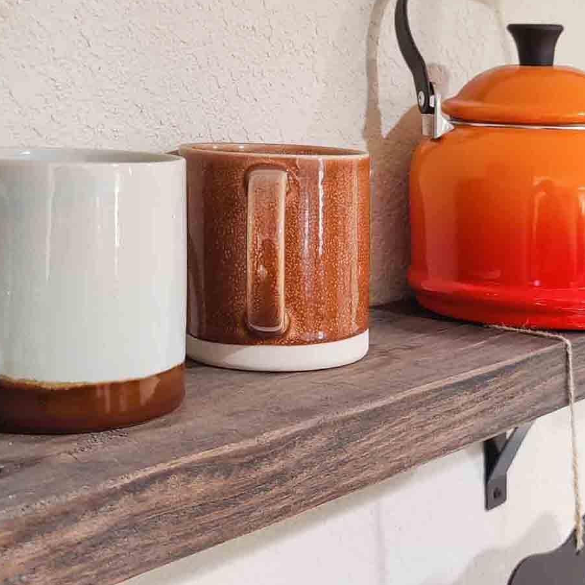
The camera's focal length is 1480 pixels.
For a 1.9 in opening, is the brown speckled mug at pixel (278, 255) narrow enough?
no
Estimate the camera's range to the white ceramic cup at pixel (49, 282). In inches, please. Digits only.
22.7
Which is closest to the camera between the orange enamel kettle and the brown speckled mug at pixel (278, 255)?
brown speckled mug
